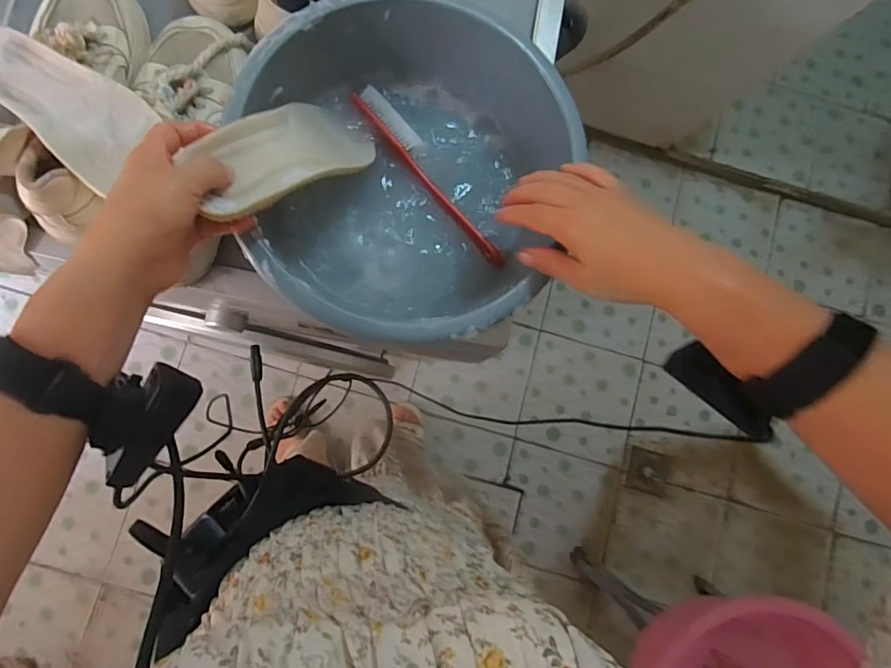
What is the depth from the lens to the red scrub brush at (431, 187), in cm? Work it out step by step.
Opposite edges: (353, 95), (504, 264)
True size parallel to the image plane ≈ 21.8 cm
Size in pixels = sqrt((504 - 353)^2 + (264 - 95)^2) = 227 px
Focal length ≈ 490 px
Depth = focal length * true size / size in pixels = 490 * 21.8 / 227 = 47.1 cm
